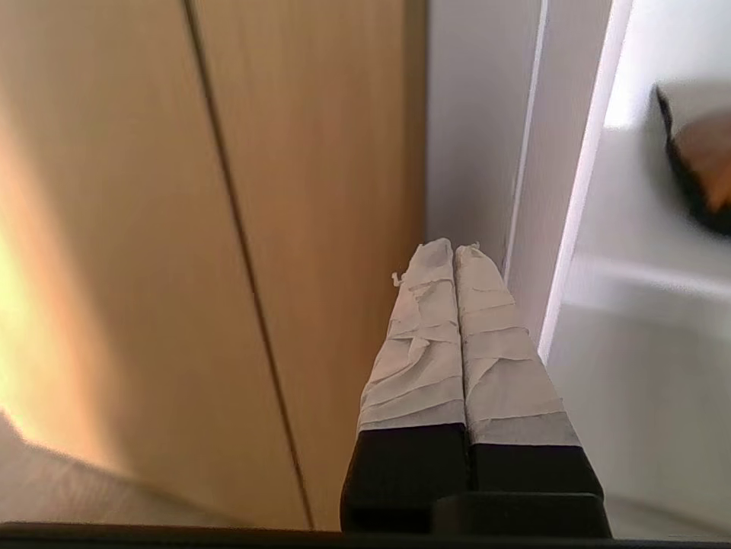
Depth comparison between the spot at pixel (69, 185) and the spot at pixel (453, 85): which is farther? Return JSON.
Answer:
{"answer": "spot at pixel (69, 185)"}
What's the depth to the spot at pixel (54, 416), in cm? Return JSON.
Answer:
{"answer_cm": 87.9}
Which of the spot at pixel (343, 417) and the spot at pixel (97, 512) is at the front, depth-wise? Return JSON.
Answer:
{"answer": "spot at pixel (343, 417)"}
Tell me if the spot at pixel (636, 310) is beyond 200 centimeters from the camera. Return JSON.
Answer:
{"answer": false}
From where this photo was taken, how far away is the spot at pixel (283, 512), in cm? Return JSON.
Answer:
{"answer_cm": 73.8}
